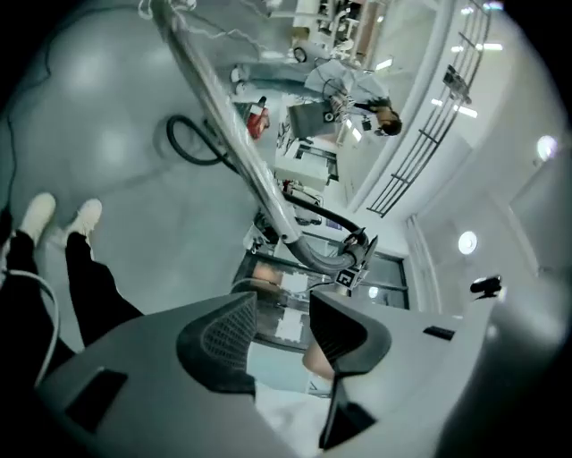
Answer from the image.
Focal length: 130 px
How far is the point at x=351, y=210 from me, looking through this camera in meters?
3.89 m.
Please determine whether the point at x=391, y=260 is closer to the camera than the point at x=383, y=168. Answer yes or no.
No.
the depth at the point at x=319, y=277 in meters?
2.96 m.
